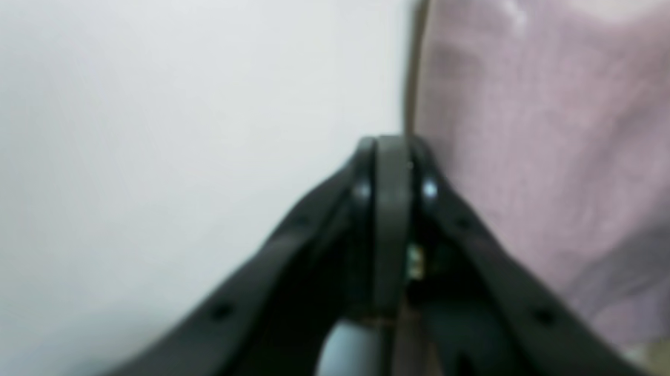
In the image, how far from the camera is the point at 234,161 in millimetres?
98

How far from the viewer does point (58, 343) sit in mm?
91

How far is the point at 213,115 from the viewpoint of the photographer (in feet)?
0.32

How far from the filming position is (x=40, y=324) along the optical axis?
9.0cm

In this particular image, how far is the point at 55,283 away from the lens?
0.09m

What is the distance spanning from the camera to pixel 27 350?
0.09 metres

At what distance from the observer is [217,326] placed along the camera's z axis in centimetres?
6.1

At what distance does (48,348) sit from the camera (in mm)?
91

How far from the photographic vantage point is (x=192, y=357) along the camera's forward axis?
56 millimetres
